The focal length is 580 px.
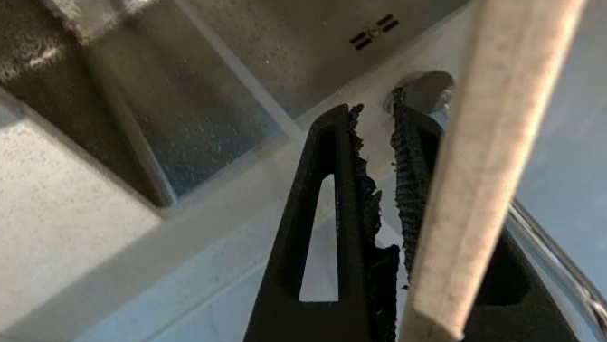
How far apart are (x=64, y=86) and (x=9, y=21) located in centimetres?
6.6

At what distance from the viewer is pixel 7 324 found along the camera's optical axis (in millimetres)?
474

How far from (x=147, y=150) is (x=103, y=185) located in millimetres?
136

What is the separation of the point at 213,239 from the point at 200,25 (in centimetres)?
21.2

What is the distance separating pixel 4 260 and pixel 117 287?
0.493ft

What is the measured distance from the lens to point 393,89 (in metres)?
0.55

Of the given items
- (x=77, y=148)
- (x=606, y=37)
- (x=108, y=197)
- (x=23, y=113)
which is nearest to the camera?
(x=23, y=113)

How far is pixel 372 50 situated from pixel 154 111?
0.708 ft

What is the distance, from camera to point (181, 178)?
1.738 ft

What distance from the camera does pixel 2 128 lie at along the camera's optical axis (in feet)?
1.01

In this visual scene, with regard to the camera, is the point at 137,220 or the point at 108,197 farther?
the point at 137,220

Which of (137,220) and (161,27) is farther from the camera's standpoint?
(161,27)

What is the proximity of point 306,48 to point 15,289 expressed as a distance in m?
0.32

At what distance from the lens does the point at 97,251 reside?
1.545ft

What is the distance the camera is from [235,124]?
0.54m

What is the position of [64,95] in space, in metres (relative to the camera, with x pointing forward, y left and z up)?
(0.427, 0.176, 0.056)

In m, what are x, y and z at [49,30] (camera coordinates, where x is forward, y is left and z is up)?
(0.494, 0.218, 0.120)

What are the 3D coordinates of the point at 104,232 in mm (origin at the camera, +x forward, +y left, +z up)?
(454, 155, -48)

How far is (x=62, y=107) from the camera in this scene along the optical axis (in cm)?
40.0

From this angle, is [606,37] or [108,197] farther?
[606,37]

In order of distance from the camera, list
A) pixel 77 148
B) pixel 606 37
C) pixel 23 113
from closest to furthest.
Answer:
1. pixel 23 113
2. pixel 77 148
3. pixel 606 37

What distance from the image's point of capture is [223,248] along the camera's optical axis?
0.59 meters

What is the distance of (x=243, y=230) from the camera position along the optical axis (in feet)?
1.96
